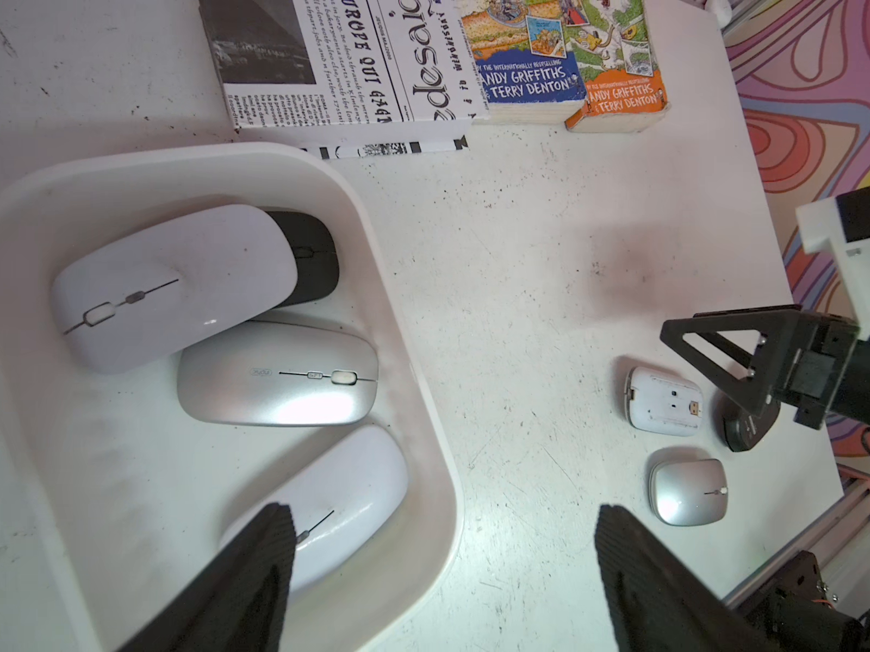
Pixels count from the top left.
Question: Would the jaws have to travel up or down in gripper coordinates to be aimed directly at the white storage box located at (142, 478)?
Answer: To aim directly at the white storage box located at (142, 478), the end effector must shift, in its own frame, down.

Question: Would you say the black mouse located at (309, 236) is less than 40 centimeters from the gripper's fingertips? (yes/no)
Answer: Yes.

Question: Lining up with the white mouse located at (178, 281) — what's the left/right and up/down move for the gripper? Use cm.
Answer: 14.3 centimeters to the left and 2.0 centimeters up, then it's aligned.

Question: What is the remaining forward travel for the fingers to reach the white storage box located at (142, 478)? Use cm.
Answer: 7.9 centimeters from the fingertips.

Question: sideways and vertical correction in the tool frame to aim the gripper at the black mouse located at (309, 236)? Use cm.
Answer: The sideways and vertical offset from the gripper's axis to the black mouse located at (309, 236) is 9.6 centimeters to the left and 2.6 centimeters up.

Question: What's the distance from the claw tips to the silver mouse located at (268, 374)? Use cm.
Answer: Around 16.2 centimeters, I'd say.

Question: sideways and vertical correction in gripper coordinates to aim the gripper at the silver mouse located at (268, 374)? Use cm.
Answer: To line the gripper up with the silver mouse located at (268, 374) in its own frame, it should move 11.0 centimeters to the left and 3.4 centimeters down.

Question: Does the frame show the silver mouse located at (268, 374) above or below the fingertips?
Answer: The silver mouse located at (268, 374) appears above the fingertips in the frame.

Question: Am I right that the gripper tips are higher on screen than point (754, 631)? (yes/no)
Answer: Yes.

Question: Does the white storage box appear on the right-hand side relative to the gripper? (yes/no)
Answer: No.

